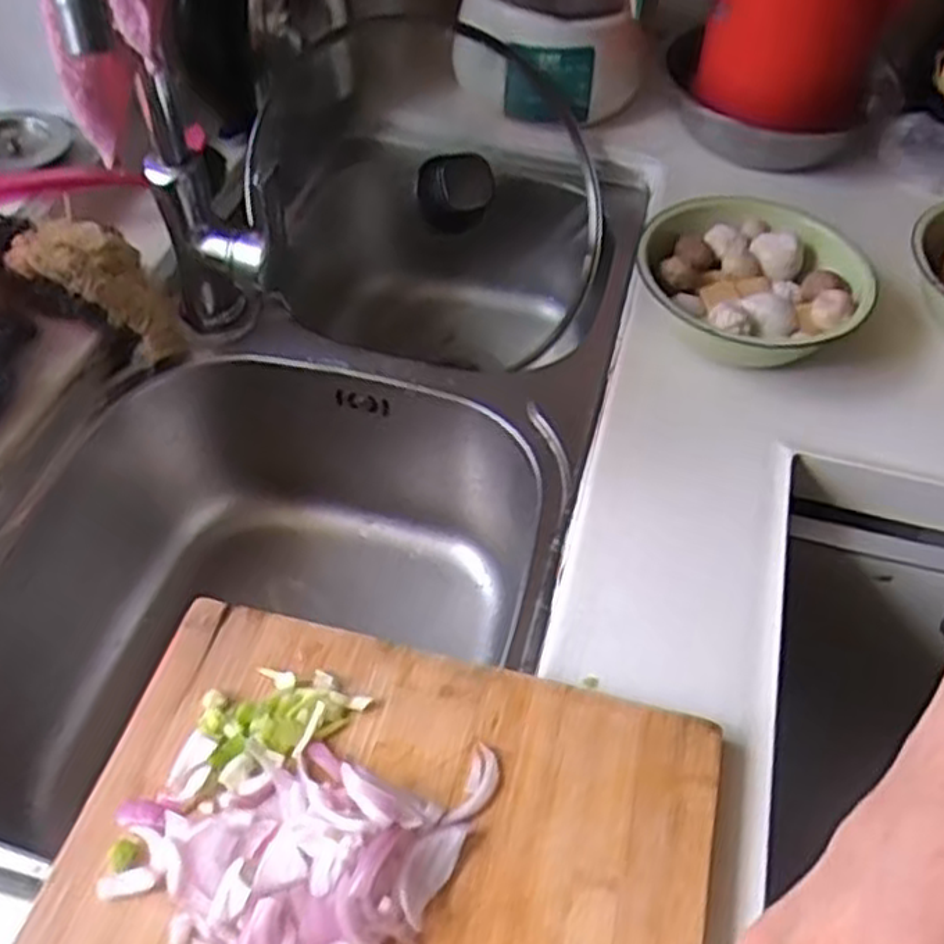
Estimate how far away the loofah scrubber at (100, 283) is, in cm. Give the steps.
Endpoints: (16, 235), (189, 352)
Physical span ≈ 15.4 cm
Span in pixels = √((189 - 16)² + (352 - 235)²) = 209 px
Focal length ≈ 920 px
Distance = focal length × physical span / span in pixels = 920 × 15.4 / 209 = 67.8 cm
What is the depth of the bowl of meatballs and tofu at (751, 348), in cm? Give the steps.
Endpoints: (640, 278), (878, 280)
Physical span ≈ 18.2 cm
Span in pixels = √((878 - 640)² + (280 - 278)²) = 238 px
Distance = focal length × physical span / span in pixels = 920 × 18.2 / 238 = 70.4 cm
